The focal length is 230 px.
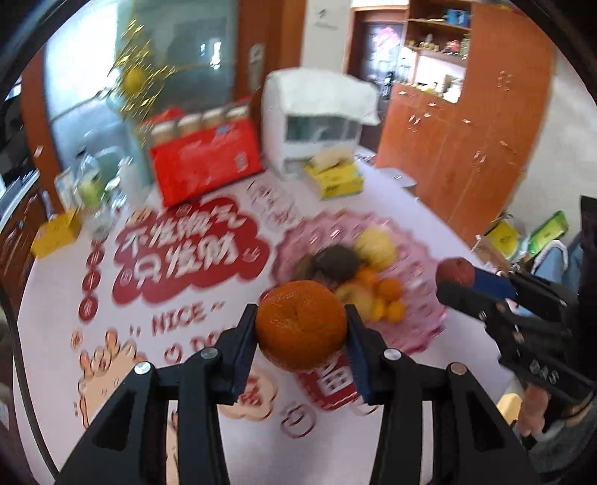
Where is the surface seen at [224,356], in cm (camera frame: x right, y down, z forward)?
(-2.9, 4.0, 8.0)

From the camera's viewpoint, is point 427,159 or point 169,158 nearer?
point 169,158

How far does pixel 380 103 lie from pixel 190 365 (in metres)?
3.20

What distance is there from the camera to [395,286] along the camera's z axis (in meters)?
0.34

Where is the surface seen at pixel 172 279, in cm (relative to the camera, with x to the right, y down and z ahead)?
(-21.8, 4.6, 35.8)

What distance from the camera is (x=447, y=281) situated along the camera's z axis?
129 millimetres

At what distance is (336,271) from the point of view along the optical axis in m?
0.31

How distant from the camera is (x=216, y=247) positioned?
0.42m

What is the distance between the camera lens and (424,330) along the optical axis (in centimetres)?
26.5

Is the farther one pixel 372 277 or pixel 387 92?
pixel 387 92

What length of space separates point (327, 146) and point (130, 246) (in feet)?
1.75

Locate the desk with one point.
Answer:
(52, 317)

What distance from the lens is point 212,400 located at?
0.203ft

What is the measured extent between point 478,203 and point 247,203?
5.698 feet

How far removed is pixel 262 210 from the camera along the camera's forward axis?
50.6cm

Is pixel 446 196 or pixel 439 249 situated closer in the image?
pixel 439 249

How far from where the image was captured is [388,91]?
7.009ft

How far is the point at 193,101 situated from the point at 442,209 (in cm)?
193.8
